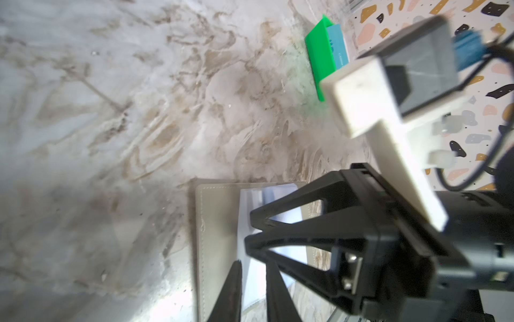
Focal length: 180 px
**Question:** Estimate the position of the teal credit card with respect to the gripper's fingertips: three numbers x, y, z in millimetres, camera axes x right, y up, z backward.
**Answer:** (141, 272, -218)

